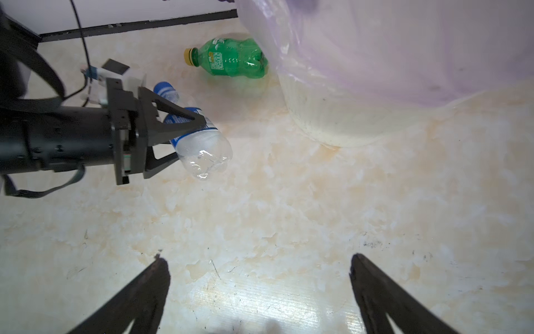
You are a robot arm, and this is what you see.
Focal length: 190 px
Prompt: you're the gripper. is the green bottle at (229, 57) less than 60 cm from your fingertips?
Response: yes

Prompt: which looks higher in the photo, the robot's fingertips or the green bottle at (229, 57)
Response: the green bottle at (229, 57)

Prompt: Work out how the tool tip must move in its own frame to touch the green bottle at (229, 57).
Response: 4.9 cm left, then 8.8 cm up, then 31.0 cm forward

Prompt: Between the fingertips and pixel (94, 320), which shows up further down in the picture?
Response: pixel (94, 320)

